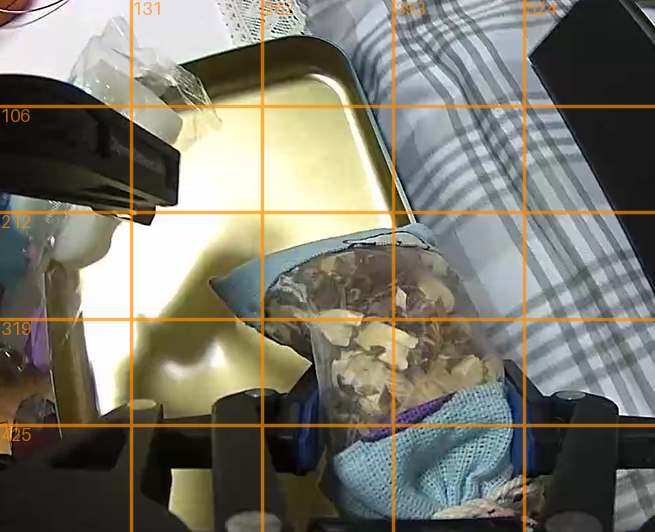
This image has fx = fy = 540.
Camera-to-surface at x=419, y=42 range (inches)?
Approximately 11.3 inches.
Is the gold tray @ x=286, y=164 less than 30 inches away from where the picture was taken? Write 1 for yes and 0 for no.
1
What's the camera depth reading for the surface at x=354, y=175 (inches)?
Approximately 12.2 inches.
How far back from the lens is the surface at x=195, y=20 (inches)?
16.6 inches.
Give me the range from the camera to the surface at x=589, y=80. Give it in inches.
Around 8.6 inches.
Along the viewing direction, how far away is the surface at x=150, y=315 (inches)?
The camera is 11.3 inches from the surface at x=150, y=315.
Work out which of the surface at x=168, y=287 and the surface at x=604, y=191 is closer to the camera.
That would be the surface at x=604, y=191.
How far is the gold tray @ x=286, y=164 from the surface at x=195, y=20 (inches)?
Close to 8.0 inches.
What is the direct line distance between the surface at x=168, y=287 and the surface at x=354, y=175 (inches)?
roughly 4.8 inches
